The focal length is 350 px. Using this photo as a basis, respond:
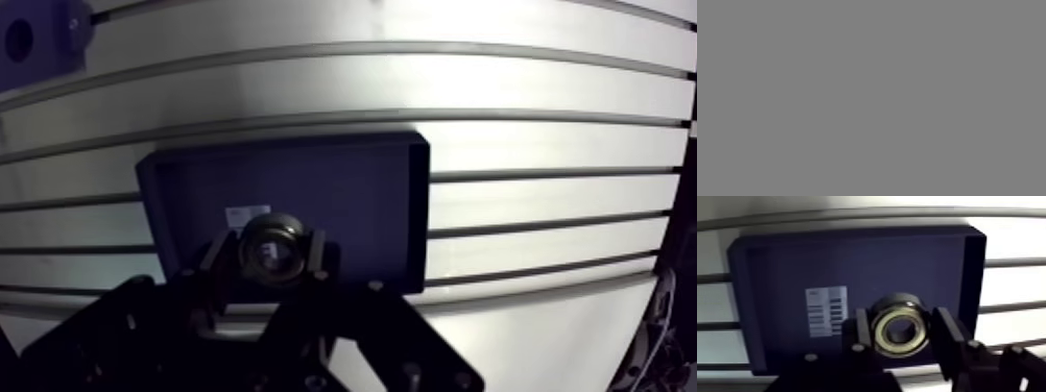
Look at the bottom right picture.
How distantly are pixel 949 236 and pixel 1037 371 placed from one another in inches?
6.49

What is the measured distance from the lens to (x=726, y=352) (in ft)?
1.065

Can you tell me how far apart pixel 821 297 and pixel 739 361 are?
0.115 m

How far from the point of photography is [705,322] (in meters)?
0.307

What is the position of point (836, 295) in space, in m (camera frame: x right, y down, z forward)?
(-0.031, 0.002, 0.305)

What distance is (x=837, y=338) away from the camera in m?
0.323

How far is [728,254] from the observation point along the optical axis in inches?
9.81

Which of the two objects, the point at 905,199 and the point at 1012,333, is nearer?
the point at 905,199

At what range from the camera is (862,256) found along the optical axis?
0.292 meters

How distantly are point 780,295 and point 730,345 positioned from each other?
81mm

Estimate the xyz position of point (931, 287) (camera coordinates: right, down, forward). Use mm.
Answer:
(55, -6, 313)

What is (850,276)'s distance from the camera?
0.299m

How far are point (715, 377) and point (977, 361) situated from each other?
0.303 m

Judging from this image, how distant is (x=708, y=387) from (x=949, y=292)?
26.9 cm

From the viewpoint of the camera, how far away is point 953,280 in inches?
12.31

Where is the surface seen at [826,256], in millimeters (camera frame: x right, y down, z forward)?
(-38, -31, 288)

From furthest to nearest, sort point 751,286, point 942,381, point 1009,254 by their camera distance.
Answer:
point 942,381 > point 1009,254 > point 751,286

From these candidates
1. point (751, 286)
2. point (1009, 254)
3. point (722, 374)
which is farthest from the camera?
point (722, 374)

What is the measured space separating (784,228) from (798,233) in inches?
0.57

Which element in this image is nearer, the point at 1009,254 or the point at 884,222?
the point at 884,222

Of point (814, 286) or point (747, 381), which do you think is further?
point (747, 381)

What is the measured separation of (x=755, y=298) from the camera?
0.282m

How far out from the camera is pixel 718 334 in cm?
31.5
